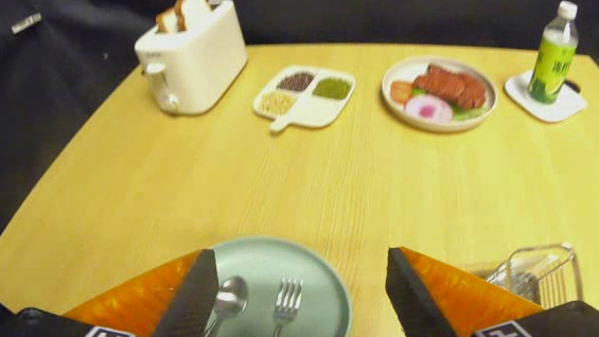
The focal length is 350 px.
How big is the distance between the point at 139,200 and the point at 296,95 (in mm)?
341

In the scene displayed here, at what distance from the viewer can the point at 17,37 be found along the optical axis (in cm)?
71.4

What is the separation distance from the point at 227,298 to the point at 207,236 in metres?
0.105

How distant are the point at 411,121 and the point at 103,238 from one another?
0.509 meters

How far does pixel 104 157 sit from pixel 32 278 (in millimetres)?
289

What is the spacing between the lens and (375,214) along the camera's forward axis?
422 millimetres

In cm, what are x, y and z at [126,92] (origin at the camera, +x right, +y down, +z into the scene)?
(-40.8, -19.1, 72.8)

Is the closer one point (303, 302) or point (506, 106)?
point (303, 302)

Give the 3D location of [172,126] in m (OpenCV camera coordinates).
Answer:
(-0.235, -0.083, 0.606)

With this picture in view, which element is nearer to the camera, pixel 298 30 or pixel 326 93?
pixel 326 93

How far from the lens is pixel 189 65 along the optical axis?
0.551 metres

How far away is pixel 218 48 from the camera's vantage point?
614 mm

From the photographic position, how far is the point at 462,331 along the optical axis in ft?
0.270

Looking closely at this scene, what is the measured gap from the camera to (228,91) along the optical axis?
2.200 feet

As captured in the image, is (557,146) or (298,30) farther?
(298,30)

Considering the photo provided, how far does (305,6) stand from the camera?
707 millimetres

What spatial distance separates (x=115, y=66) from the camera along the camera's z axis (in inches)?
36.73

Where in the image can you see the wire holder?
(539, 272)

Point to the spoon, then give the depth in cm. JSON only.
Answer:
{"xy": [229, 302], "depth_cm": 34.9}
